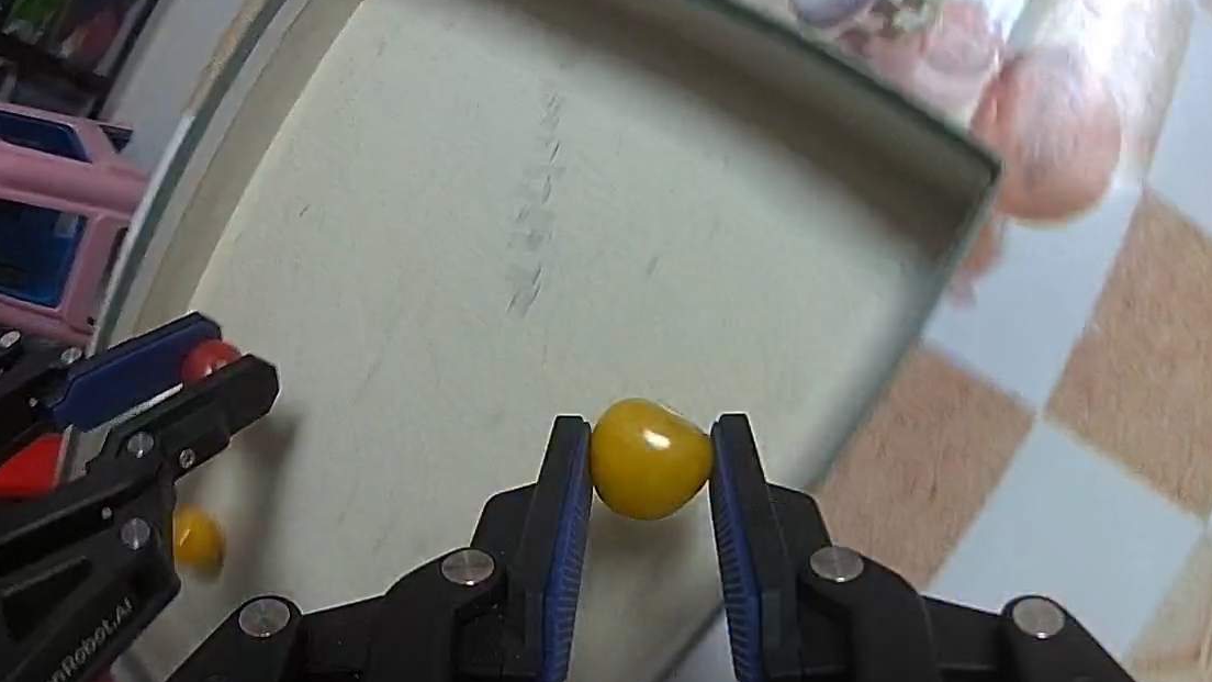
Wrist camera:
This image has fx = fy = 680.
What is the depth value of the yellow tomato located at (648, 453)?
About 4.2 in from the camera.

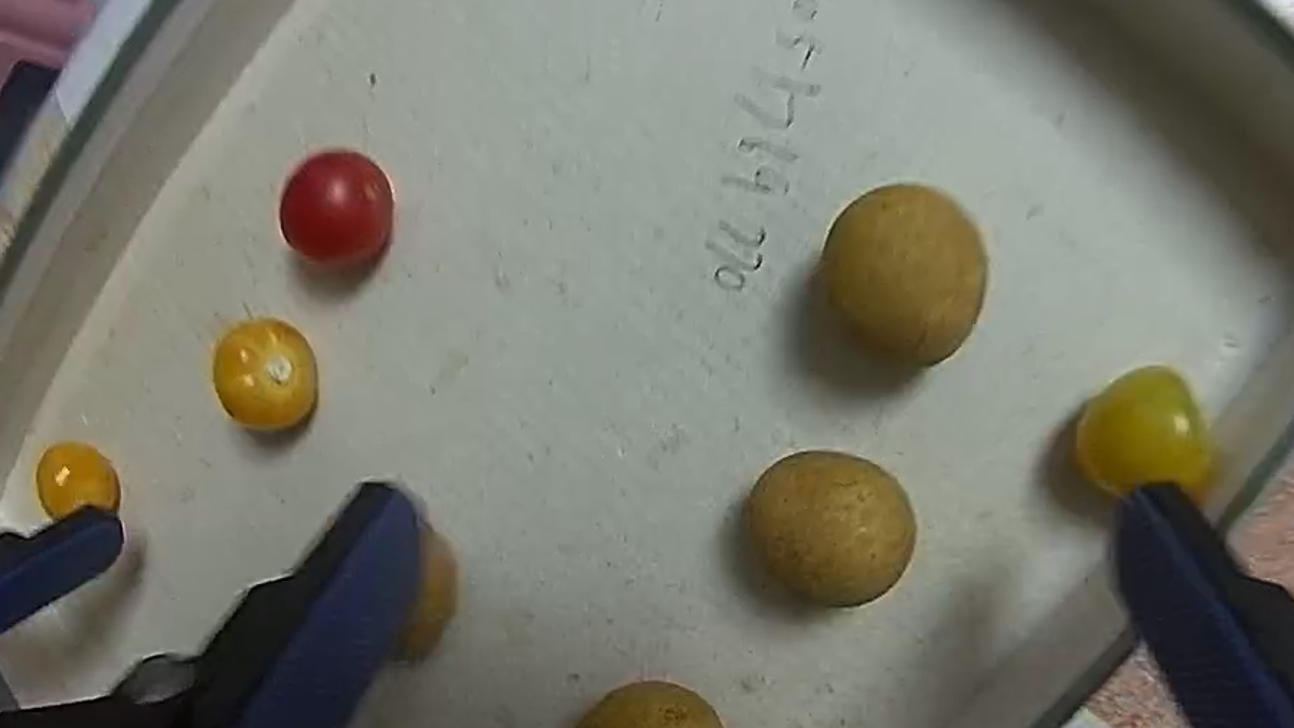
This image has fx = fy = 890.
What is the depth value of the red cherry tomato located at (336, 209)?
About 5.9 in from the camera.

